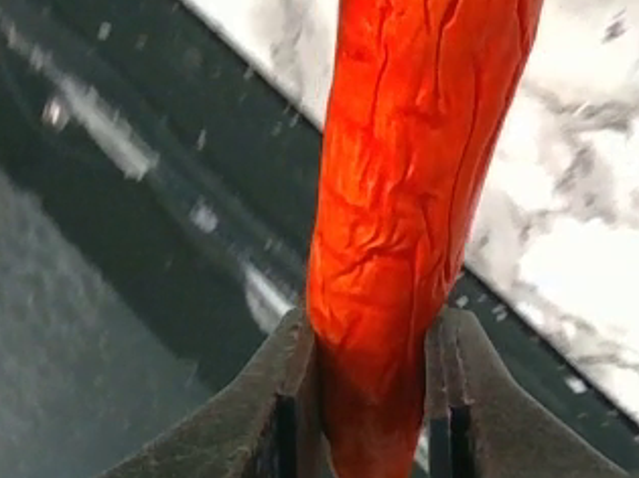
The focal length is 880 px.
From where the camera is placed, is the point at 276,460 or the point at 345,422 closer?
the point at 276,460

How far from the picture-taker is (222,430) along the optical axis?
0.307 ft

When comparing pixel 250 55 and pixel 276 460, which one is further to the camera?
pixel 250 55

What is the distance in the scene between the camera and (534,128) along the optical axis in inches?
10.76

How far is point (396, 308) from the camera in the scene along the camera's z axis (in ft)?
0.414

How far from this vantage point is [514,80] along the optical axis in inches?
4.65

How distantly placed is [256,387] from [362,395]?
2.9 centimetres

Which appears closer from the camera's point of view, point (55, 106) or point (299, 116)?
point (299, 116)

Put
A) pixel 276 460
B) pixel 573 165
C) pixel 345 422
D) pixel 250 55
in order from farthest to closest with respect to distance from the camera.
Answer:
pixel 250 55
pixel 573 165
pixel 345 422
pixel 276 460

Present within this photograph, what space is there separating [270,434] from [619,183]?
0.200 metres

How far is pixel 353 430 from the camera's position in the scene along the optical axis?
135mm

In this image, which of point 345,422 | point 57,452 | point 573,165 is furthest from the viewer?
point 57,452

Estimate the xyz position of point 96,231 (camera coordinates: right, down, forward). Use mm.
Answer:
(-94, -3, 389)

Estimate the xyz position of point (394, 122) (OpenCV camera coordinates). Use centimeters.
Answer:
(1.0, -1.5, 11.4)

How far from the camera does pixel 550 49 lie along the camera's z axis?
26.3 centimetres

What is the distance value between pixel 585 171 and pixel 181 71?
6.30 inches

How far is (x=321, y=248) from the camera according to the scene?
0.129 metres

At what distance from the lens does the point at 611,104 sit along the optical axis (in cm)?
25.8

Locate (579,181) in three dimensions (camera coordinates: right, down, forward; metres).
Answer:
(0.082, -0.018, 0.270)

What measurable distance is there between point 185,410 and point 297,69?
162 mm

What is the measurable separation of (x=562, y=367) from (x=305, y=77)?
135 millimetres

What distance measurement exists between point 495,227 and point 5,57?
0.227 meters

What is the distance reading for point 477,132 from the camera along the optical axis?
118 mm
